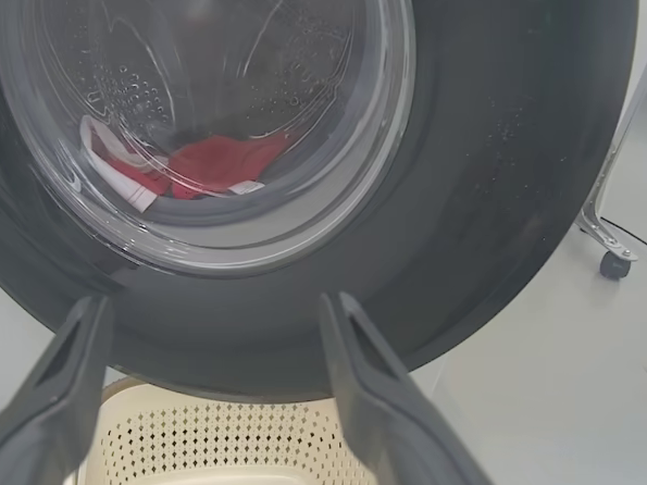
### The spot at pixel (621,332) — depth? Give it in cm. Answer in JSON.
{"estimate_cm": 88.4}

### depth from camera for the spot at pixel (79,111)
Give it in cm. Answer in JSON.
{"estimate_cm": 35.0}

### What's the camera depth reading for the spot at pixel (488,30)? Give it in cm. Answer in JSON.
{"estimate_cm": 32.0}

### Which one is closer to the lens, the spot at pixel (13,157) or the spot at pixel (346,212), in this image? Answer in JSON.
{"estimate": "spot at pixel (13,157)"}

### Report the depth value at the spot at pixel (122,290). Give it in cm. Answer in JSON.
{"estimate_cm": 35.2}

### what is distance of the spot at pixel (644,463) to the camera
Give it in cm. Answer in JSON.
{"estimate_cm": 67.8}

